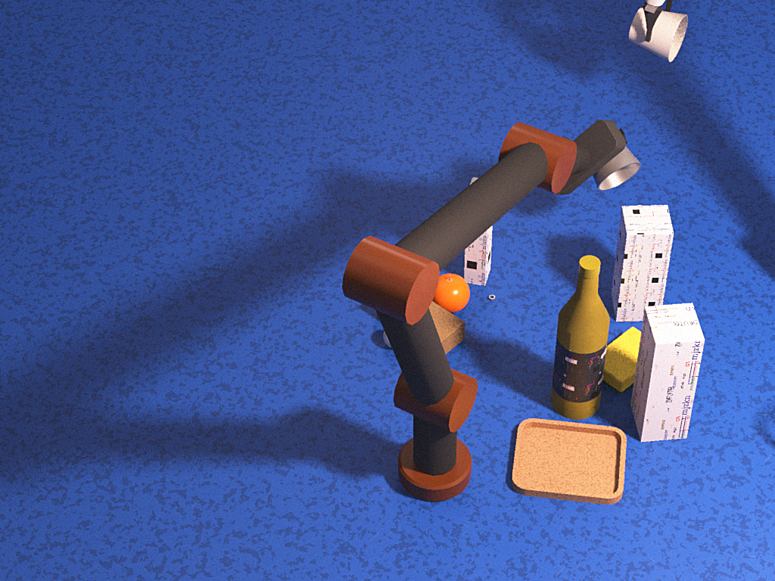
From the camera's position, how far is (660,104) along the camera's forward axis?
304.5cm

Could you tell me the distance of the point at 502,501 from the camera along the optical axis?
2.387 metres

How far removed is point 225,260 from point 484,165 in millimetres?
513

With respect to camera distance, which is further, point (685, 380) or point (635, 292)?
point (635, 292)

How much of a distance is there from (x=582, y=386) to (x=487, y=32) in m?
1.018

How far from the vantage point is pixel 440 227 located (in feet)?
6.843

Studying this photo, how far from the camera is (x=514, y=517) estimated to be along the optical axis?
236.6cm

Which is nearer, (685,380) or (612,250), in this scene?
(685,380)

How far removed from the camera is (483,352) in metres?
2.600

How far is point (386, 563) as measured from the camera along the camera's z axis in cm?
231.1

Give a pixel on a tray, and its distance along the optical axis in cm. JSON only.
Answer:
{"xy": [569, 461], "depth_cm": 243.5}

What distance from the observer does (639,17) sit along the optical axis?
2.740 metres

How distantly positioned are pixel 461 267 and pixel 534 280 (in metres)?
0.126

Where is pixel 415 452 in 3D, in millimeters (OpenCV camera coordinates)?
(41, 237, 2373)

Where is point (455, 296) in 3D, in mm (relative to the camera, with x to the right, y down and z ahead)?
(110, 9, 2621)

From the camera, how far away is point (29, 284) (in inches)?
107.24

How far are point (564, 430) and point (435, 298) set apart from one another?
319mm

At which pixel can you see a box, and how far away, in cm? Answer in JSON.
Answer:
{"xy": [641, 260], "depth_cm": 254.7}
